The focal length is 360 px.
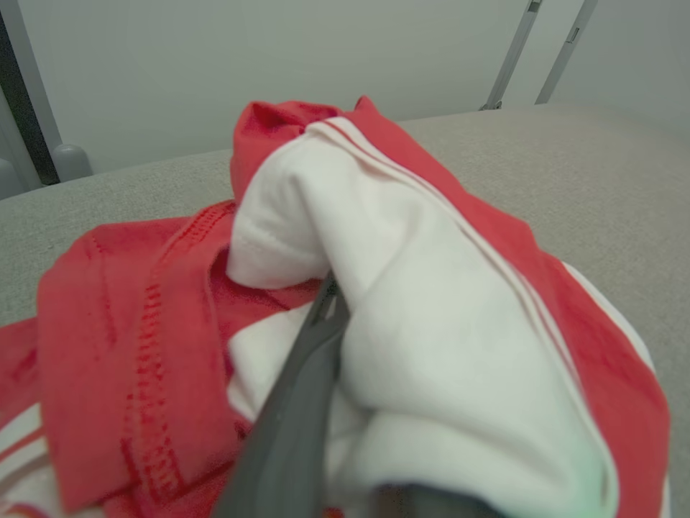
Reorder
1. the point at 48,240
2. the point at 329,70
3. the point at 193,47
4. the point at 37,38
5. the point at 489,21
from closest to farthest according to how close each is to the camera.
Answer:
the point at 48,240 → the point at 37,38 → the point at 193,47 → the point at 329,70 → the point at 489,21

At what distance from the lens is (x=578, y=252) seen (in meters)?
0.243

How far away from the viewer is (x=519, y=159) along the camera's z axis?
0.351 meters

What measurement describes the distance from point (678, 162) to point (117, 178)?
2.153 feet

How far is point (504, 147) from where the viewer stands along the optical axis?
37.1 cm

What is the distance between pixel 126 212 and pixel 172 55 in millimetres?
361

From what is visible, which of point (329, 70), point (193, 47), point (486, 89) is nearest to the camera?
point (193, 47)

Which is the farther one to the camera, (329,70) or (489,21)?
(489,21)

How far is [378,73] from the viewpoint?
70.3 cm

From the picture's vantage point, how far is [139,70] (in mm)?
471

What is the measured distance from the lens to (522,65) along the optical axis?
938mm

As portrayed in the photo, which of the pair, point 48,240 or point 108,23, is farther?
point 108,23

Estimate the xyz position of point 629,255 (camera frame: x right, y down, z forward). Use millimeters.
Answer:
(216, -2, 250)

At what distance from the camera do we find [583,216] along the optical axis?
11.09 inches

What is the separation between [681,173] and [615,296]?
1.115 ft

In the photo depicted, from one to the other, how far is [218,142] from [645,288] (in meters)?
0.610

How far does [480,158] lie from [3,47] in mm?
528

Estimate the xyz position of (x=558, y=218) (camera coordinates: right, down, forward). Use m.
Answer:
(0.173, -0.033, 0.274)

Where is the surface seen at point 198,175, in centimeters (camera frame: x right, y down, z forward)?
(-11.4, -6.5, 27.8)

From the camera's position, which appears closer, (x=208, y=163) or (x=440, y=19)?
(x=208, y=163)

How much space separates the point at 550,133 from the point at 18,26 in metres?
0.629

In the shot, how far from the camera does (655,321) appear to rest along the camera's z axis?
0.669ft

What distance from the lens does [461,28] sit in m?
0.752
